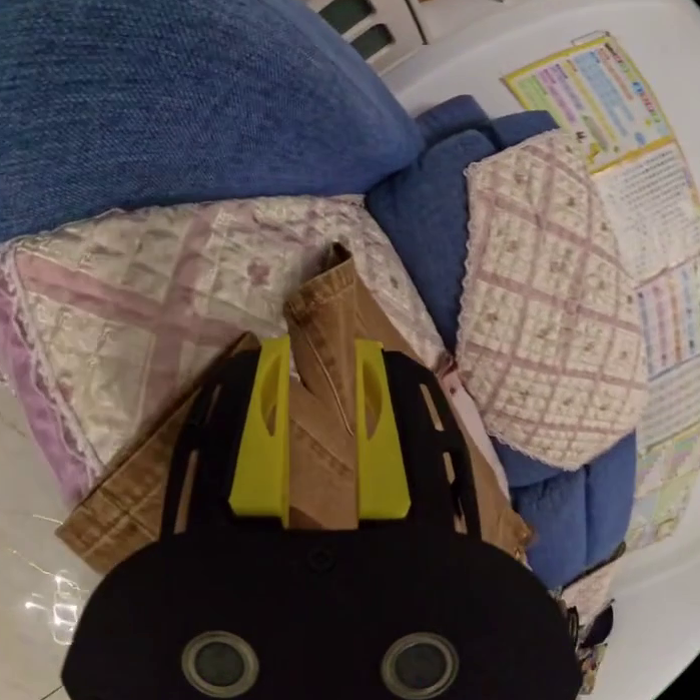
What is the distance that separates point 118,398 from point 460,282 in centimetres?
91.2

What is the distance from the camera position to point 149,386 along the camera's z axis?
266mm

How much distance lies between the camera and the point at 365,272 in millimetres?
730

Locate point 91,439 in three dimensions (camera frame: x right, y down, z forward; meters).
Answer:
(-0.274, 0.099, 0.209)

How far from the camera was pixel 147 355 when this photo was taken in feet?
0.892

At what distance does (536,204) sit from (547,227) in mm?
85

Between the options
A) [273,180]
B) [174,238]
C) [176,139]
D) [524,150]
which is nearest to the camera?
[176,139]

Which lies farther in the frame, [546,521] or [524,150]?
[546,521]

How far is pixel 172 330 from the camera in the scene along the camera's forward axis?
11.91 inches

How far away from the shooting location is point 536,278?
81.3 centimetres

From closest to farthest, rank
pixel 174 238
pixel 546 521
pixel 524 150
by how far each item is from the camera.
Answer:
pixel 174 238, pixel 524 150, pixel 546 521

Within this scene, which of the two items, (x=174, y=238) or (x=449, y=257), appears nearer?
(x=174, y=238)

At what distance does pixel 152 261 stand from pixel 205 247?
0.091 meters

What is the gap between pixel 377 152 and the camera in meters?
0.579

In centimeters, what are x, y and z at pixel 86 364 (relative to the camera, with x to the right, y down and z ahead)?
(-28.2, 1.8, 21.6)

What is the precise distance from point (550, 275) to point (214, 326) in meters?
1.017

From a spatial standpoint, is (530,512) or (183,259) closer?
(183,259)

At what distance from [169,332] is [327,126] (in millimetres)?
405

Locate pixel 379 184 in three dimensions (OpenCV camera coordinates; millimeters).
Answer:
(106, -559, 850)

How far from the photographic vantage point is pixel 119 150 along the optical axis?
18.0 centimetres

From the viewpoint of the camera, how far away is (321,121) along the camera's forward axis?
0.353 meters

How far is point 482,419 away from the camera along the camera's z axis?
1.043 metres

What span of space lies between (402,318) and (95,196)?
0.754 metres
